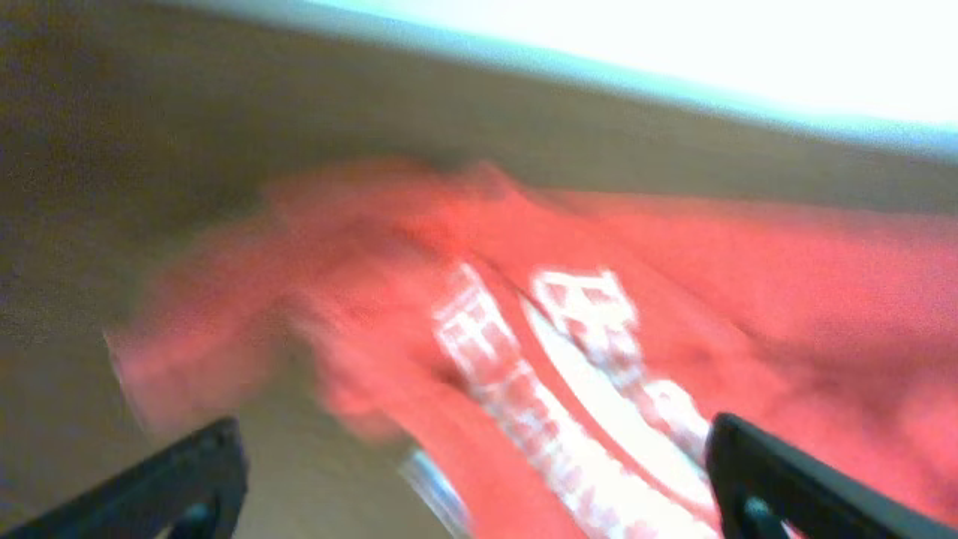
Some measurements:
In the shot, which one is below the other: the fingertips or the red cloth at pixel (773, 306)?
the fingertips
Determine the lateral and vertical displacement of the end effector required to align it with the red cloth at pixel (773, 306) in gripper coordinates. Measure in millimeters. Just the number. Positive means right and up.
191, -88
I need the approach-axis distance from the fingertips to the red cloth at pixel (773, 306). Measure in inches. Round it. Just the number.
8
